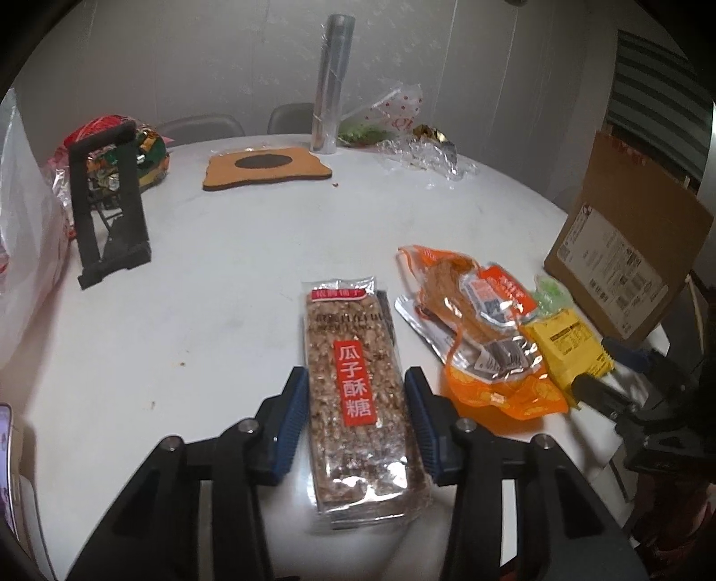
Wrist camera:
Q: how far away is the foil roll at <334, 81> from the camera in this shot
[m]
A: 0.384 metres.
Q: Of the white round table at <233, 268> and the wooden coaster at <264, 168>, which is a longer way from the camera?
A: The wooden coaster.
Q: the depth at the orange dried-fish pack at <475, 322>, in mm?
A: 173 millimetres.
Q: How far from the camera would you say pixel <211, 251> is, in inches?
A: 8.3 inches.
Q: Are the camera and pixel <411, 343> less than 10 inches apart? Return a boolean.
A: True
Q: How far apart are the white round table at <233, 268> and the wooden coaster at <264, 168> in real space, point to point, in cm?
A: 23.9 centimetres.
